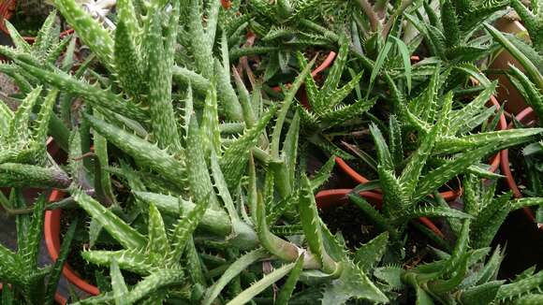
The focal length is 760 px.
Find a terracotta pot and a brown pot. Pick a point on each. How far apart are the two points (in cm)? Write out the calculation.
Terracotta pot: pixel (449, 193), depth ~ 74.5 cm
Brown pot: pixel (506, 164), depth ~ 76.3 cm
Offset across the image ~ 6.7 cm
Depth offset = 76.3 - 74.5 = 1.8 cm
Distance = sqrt(offset across the image**2 + depth offset**2) = sqrt(6.7**2 + 1.8**2) = 6.9 cm
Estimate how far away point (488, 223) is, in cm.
66.2
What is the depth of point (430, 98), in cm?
68.1
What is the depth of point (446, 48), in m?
0.765
